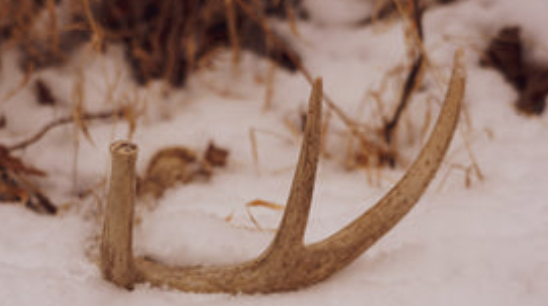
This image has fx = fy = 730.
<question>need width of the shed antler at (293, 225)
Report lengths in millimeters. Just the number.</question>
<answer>179</answer>
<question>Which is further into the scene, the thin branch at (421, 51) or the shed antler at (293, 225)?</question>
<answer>thin branch</answer>
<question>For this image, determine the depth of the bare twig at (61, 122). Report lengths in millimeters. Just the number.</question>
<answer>771</answer>
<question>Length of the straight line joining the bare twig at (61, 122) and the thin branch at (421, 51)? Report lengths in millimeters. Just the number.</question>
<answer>385</answer>
